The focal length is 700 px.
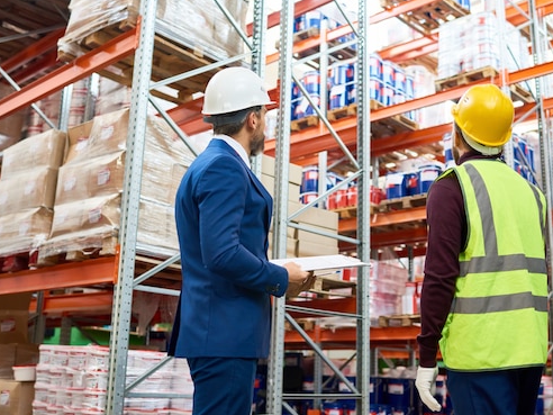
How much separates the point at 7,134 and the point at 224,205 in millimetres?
6896

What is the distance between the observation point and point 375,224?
30.0 feet

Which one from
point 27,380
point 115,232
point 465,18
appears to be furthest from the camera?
point 465,18

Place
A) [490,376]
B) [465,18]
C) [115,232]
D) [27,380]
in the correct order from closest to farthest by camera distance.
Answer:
[490,376]
[115,232]
[27,380]
[465,18]

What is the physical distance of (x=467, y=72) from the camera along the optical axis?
27.8 ft

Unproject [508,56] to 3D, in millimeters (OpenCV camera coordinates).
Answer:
(3063, -1988, 9149)

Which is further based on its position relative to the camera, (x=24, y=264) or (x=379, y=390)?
(x=379, y=390)

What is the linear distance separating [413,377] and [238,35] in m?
5.53

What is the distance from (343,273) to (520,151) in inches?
114

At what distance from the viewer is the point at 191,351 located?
2524mm

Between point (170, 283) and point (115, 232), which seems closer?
point (115, 232)

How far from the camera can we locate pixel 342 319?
8899 mm

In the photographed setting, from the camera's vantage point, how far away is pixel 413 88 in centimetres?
1001

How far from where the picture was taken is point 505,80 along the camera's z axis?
327 inches

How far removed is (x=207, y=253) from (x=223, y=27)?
353 centimetres

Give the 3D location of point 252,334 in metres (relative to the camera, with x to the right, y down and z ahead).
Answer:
(-0.09, 0.46, 2.54)

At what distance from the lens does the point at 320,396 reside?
230 inches

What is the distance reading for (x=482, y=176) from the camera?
8.41 feet

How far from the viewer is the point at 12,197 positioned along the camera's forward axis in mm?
5922

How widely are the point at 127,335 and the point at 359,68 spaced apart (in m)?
4.08

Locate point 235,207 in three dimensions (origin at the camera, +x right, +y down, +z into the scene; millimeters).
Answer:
(-147, 0, 2517)

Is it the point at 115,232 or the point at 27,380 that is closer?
the point at 115,232

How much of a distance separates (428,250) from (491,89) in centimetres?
72
